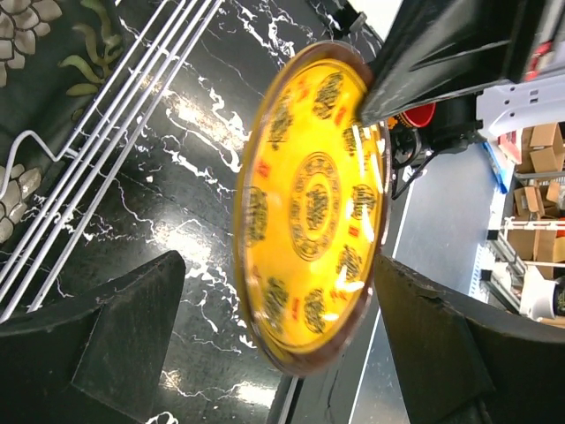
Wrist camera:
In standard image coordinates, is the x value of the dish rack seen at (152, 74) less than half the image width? yes
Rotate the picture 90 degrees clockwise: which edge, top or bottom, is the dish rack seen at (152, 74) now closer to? top
